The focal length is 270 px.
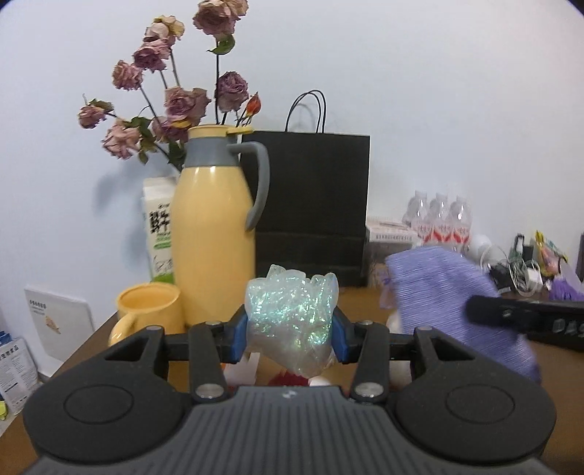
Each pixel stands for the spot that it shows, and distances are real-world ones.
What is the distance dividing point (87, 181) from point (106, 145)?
1.230 ft

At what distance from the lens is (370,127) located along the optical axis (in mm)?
580

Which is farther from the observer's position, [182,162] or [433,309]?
[182,162]

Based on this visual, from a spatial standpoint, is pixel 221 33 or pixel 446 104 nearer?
pixel 221 33

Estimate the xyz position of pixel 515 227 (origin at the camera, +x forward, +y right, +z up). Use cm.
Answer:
(63.2, 69.8, 5.2)

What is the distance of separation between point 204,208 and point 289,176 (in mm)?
208

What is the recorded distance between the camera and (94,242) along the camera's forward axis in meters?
0.657

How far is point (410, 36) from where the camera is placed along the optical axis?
0.507 meters

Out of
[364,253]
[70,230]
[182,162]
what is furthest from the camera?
[70,230]

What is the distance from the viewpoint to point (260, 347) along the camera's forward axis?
134mm

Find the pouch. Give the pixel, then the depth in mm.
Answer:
(449, 292), 171 mm

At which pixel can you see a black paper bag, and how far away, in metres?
[310, 208], 0.524 metres

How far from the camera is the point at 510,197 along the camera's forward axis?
2.002 ft

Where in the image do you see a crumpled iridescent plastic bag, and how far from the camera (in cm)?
(290, 322), 13.1 cm

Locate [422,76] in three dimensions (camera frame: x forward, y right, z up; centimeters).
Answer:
(53.8, 33.3, 42.6)

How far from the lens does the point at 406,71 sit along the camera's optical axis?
537 millimetres

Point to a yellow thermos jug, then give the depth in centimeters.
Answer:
[212, 234], 37.0 centimeters

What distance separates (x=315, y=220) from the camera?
0.528m

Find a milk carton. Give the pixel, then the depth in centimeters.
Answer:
(159, 234), 46.7 centimeters

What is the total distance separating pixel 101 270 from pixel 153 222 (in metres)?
0.405

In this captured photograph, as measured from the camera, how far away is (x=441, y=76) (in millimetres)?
534

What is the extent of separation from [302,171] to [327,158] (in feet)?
0.186

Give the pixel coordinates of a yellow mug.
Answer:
(148, 311)
